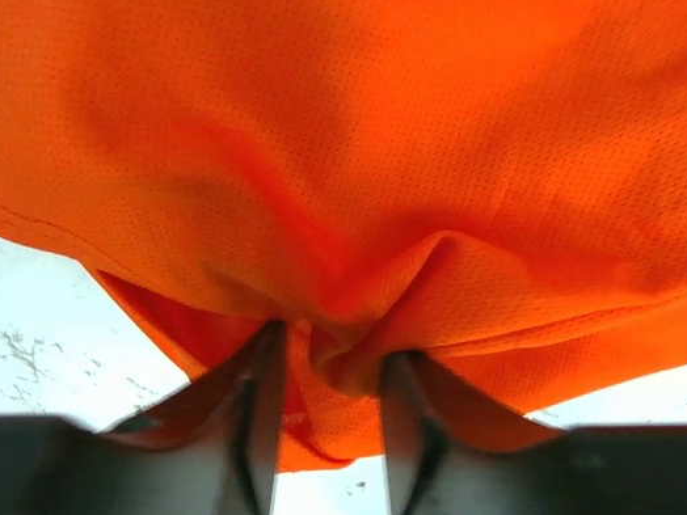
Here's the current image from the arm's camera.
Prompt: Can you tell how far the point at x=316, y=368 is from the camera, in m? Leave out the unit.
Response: 0.143

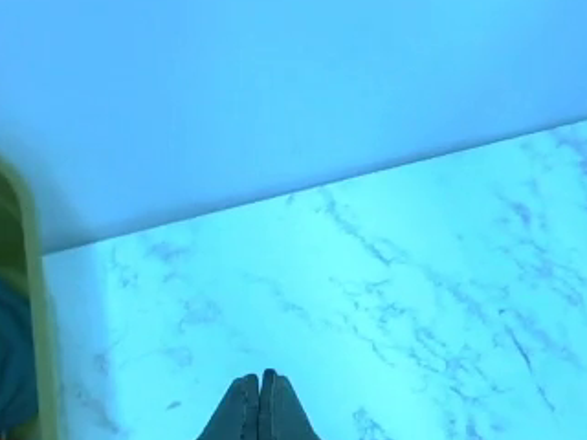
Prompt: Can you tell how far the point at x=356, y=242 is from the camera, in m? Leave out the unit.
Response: 0.668

